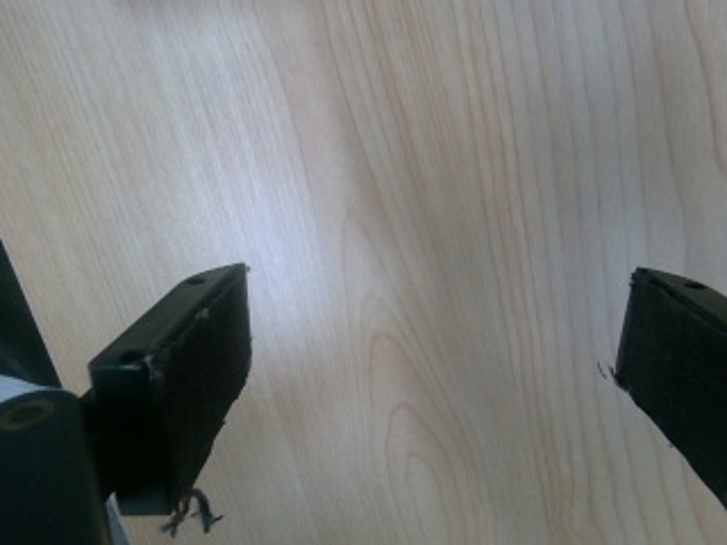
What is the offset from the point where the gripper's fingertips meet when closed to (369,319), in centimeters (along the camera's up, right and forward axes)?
(-1.1, -1.2, 7.0)

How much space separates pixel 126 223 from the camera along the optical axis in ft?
0.59

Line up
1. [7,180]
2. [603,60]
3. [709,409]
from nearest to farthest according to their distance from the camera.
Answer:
[709,409] < [603,60] < [7,180]

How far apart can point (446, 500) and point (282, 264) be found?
11.5 cm

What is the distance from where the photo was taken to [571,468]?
19.1cm

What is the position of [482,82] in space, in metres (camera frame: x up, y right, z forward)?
(0.063, 0.040, 0.162)

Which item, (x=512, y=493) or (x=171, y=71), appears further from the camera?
(x=512, y=493)

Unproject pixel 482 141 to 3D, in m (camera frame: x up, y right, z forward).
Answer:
(0.044, 0.041, 0.166)

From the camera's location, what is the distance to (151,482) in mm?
69

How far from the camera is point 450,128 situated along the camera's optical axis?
166 millimetres

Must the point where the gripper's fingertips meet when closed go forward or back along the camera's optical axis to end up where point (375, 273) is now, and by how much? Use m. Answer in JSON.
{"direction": "forward", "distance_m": 0.066}

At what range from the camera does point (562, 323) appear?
178mm

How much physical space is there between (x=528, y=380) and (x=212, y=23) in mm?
167

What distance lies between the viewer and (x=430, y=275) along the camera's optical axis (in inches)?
6.98

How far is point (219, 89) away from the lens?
0.551 ft

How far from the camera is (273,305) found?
0.18 meters

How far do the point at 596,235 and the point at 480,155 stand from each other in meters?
0.05

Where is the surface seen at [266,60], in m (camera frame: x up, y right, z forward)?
(0.070, -0.032, 0.165)

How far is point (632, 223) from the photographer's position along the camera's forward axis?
6.66 inches

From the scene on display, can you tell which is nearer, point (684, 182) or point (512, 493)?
point (684, 182)

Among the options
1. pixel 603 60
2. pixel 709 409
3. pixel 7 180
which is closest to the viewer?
pixel 709 409

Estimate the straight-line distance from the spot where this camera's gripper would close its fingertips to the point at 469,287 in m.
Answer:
0.07

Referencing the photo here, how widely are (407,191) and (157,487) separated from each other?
4.92 inches

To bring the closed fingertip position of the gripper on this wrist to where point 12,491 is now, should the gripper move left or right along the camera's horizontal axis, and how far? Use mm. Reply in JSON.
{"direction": "left", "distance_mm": 50}

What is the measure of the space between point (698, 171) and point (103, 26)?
20.7cm

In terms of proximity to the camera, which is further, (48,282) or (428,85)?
(48,282)

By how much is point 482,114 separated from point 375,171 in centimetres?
4.1
